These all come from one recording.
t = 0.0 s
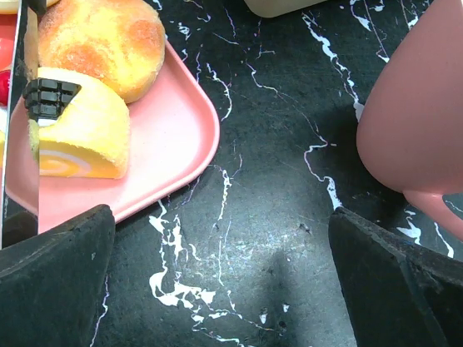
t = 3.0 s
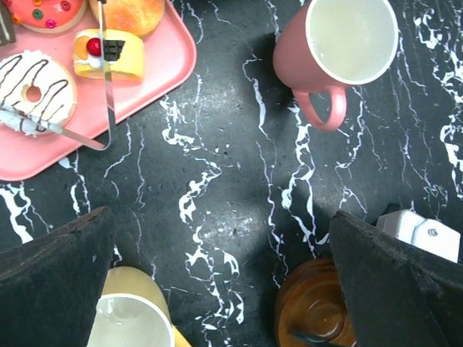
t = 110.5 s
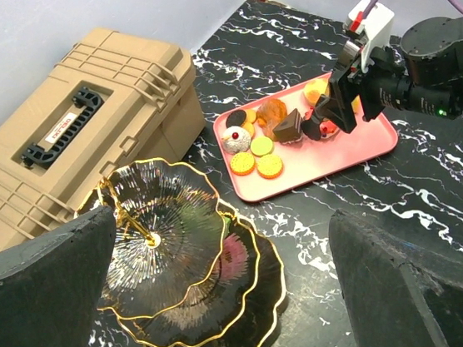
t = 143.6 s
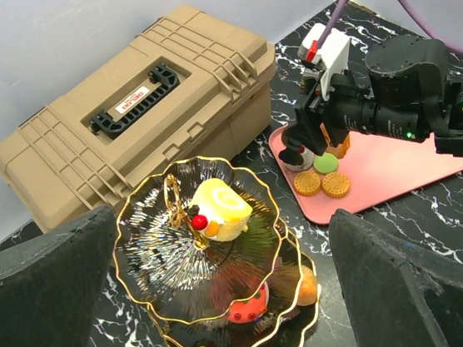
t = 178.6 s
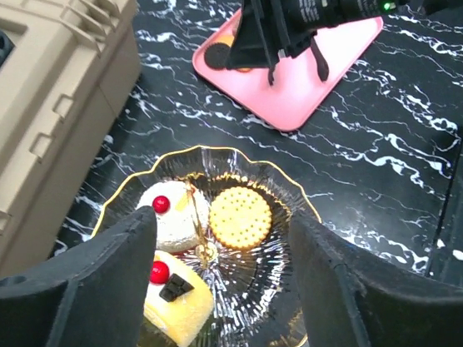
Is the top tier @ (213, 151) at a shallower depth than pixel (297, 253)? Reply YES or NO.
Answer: NO
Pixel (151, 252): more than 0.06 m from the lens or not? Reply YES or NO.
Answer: YES
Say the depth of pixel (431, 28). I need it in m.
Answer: 0.654
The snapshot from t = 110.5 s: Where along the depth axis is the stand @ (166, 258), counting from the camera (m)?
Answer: 0.363
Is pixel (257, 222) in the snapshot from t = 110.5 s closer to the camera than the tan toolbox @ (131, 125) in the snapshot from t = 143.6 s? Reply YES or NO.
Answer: NO
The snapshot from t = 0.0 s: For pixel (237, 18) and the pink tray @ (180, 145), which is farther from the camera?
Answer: pixel (237, 18)
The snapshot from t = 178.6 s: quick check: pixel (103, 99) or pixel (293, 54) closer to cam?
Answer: pixel (293, 54)
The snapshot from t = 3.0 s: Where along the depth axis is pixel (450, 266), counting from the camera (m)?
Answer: 0.087
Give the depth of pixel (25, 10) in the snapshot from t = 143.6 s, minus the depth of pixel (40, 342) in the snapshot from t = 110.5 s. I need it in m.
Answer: 0.453
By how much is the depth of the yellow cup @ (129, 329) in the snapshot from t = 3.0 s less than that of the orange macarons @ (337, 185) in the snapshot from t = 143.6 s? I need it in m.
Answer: 0.370
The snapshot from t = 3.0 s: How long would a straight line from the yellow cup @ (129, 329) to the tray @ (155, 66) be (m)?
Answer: 0.230
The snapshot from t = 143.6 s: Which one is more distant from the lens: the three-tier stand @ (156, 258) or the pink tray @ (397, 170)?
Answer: pink tray
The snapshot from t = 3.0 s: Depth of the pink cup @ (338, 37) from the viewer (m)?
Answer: 0.314
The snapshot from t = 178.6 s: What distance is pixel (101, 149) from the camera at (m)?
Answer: 0.557
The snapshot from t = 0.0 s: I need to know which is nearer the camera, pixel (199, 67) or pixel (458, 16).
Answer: pixel (458, 16)
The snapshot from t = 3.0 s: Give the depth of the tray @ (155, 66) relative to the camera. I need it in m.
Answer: 0.342
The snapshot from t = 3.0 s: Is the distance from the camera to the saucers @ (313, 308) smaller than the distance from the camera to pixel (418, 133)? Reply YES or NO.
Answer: YES
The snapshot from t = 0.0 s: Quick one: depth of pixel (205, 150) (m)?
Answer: 0.187
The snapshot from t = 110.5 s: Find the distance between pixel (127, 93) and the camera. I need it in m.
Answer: 0.545
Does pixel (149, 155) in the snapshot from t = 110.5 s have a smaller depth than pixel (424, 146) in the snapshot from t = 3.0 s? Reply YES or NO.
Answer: NO
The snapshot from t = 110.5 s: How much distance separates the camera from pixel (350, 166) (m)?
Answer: 0.642
